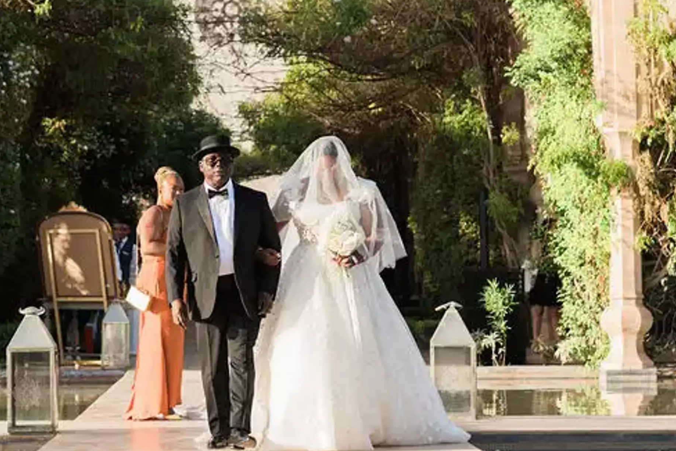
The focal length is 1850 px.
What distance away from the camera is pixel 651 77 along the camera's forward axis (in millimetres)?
17250

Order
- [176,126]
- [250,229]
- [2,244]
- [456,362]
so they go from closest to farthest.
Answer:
[250,229] → [456,362] → [2,244] → [176,126]

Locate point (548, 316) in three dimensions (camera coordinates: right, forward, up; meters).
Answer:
(2.26, 19.97, -0.98)

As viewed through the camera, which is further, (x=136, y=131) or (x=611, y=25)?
(x=136, y=131)

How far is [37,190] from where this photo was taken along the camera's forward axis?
24.2 meters

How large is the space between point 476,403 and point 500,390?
4561 mm

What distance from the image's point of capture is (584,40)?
18.4 meters

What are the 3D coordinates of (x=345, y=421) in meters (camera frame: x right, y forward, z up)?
(0.04, 9.88, -1.04)

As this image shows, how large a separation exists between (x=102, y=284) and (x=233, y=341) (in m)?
10.4

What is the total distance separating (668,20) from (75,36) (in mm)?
8604

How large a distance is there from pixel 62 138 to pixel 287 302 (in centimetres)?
1491

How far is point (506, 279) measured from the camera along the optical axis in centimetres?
2136

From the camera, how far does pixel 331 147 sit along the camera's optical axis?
10.2m

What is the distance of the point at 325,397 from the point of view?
9.85 m

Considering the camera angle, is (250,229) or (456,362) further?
(456,362)

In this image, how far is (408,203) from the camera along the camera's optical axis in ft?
106

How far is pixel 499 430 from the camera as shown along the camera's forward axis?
11445 millimetres

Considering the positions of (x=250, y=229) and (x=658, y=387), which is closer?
(x=250, y=229)

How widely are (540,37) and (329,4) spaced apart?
5.32 metres

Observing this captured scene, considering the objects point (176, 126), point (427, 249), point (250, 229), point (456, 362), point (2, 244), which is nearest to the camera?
point (250, 229)

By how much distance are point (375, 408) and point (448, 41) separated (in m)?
13.4

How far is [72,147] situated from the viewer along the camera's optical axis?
2478 centimetres

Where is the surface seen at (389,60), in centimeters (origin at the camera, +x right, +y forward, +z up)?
(66, 2375, 212)
